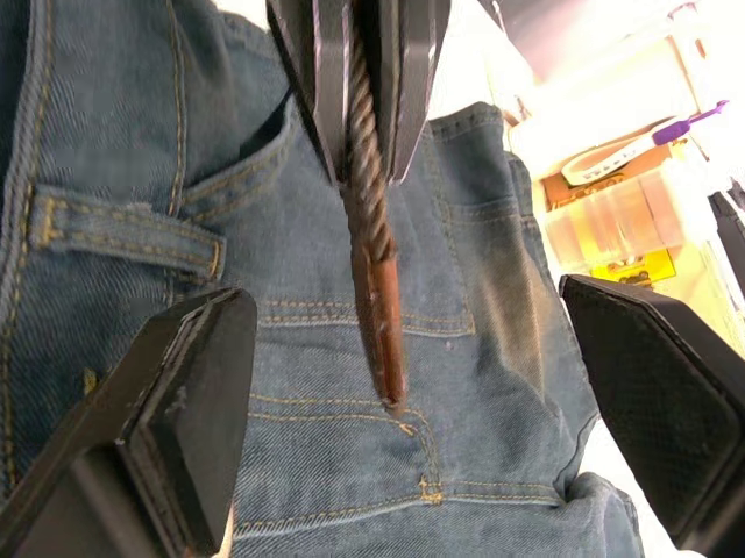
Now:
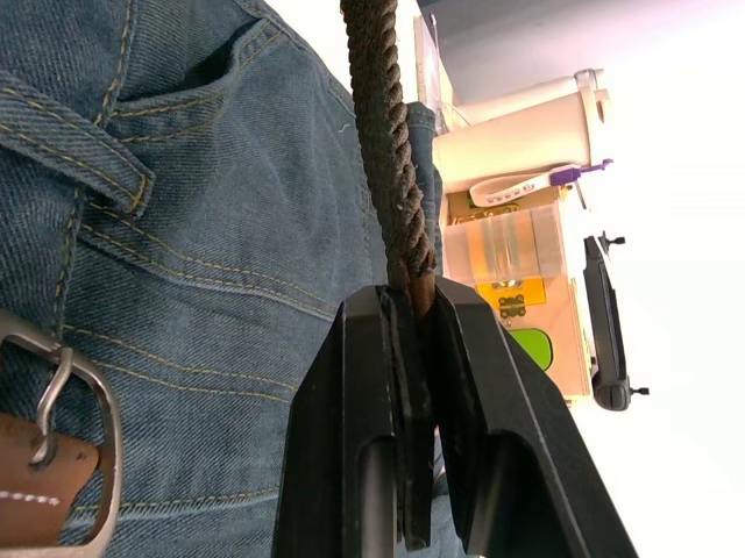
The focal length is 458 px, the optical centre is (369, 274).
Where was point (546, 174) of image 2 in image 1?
[648, 135]
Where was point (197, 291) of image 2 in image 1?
[286, 330]
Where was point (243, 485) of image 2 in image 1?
[351, 501]
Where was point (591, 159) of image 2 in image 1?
[700, 106]
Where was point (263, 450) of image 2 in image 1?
[368, 467]
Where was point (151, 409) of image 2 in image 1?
[257, 440]
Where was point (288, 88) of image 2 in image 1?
hidden
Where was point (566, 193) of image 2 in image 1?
[681, 148]
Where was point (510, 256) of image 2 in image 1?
[623, 231]
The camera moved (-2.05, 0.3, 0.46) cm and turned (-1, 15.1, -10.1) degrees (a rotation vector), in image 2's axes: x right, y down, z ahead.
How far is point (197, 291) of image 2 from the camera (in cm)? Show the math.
In image 1: (286, 330)
Lens distortion: small
Corrected for the turn = (286, 330) rotated by (1, -15.1, 10.1) degrees = (144, 299)
Parallax in x = 144 − 197 = -53 px
Pixels from centre = 144 − 369 = -225 px
Depth = (focal length × move right − pixels from centre × move ahead) ÷ parallax = (458 × (-2.05) − (-225) × 0.46) ÷ (-53) = (-938.9 − (-103.5)) ÷ (-53) = -835.4 ÷ (-53) = 15.8 cm
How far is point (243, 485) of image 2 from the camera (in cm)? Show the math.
In image 1: (351, 501)
Lens distortion: small
Corrected for the turn = (351, 501) rotated by (1, -15.1, 10.1) degrees = (185, 486)
Parallax in x = 185 − 243 = -58 px
Pixels from centre = 185 − 369 = -184 px
Depth = (focal length × move right − pixels from centre × move ahead) ÷ parallax = (458 × (-2.05) − (-184) × 0.46) ÷ (-58) = (-938.9 − (-84.64)) ÷ (-58) = -854.26 ÷ (-58) = 14.7 cm
